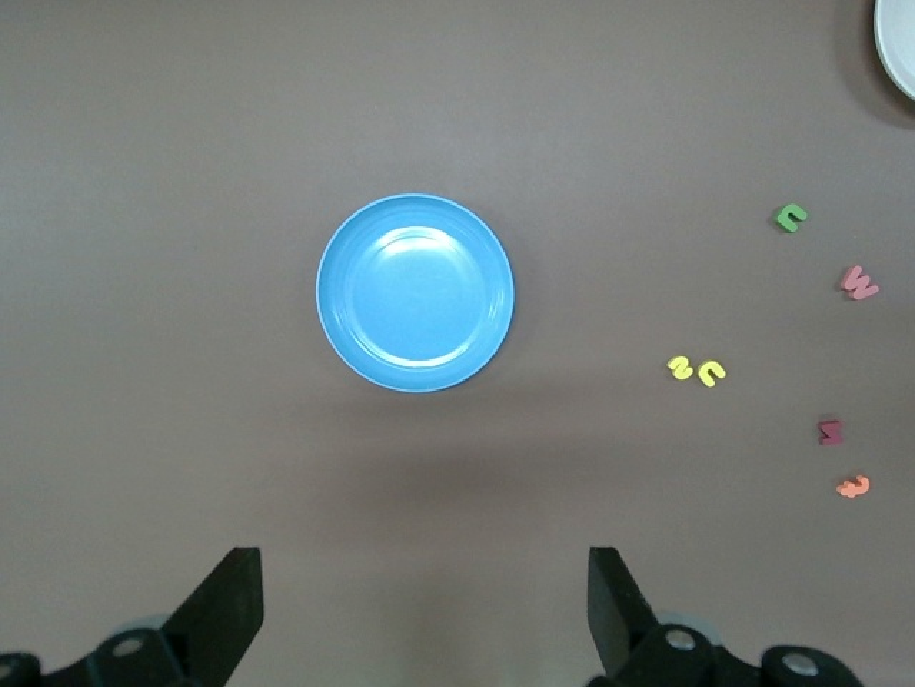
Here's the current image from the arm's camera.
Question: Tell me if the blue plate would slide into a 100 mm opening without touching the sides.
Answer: No.

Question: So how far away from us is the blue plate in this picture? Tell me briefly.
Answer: The z-distance from the camera to the blue plate is 566 mm.

